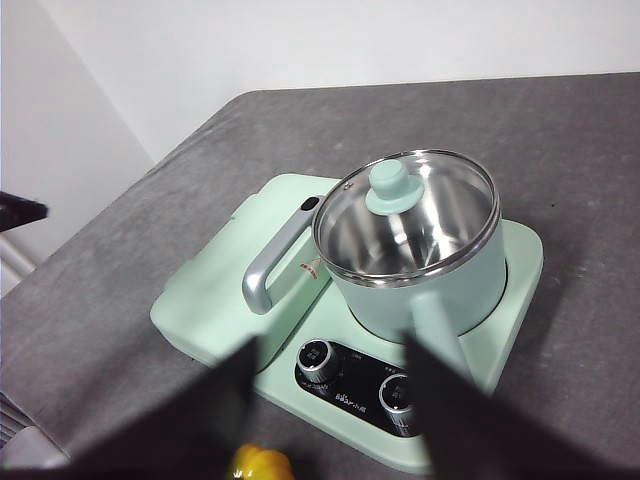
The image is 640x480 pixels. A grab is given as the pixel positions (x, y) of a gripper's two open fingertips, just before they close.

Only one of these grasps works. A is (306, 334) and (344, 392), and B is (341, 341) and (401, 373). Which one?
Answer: A

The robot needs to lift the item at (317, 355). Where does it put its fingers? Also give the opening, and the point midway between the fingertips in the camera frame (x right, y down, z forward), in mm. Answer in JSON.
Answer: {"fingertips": [[296, 338], [352, 390]], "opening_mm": 82, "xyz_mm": [-5, 109, 398]}

